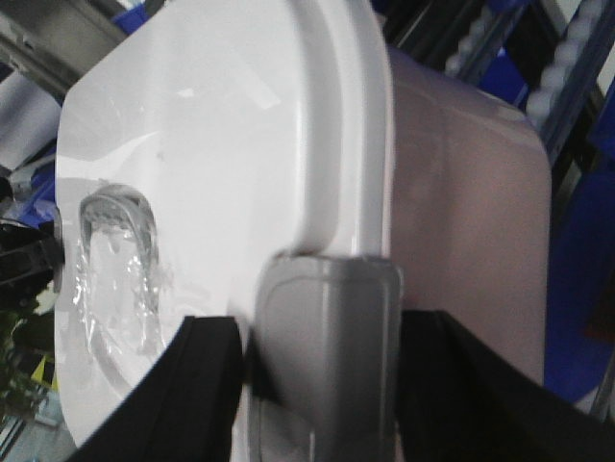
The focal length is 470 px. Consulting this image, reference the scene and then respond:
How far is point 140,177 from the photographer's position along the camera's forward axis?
0.176 m

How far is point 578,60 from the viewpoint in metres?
0.475

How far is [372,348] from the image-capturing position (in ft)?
0.301

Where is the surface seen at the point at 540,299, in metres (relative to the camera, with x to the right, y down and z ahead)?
(0.088, 0.032, 0.181)

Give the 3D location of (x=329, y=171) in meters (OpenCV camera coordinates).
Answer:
(0.005, -0.010, 0.104)

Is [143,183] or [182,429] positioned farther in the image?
[143,183]

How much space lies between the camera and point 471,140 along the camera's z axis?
145mm

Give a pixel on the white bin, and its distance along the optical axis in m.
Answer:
(221, 124), 0.133 m

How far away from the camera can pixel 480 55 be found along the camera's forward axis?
541 mm

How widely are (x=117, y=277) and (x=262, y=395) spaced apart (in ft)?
0.342

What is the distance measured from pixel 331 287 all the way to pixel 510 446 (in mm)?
38

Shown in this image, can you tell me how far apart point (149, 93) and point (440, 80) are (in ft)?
0.325

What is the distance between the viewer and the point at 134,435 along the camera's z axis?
2.70 inches

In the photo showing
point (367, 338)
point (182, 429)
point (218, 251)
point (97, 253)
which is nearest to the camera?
point (182, 429)

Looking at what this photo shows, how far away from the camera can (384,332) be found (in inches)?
3.63

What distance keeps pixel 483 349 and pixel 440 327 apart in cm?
1.1

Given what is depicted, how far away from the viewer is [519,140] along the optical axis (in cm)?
16.4

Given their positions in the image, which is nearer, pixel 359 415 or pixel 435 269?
pixel 359 415
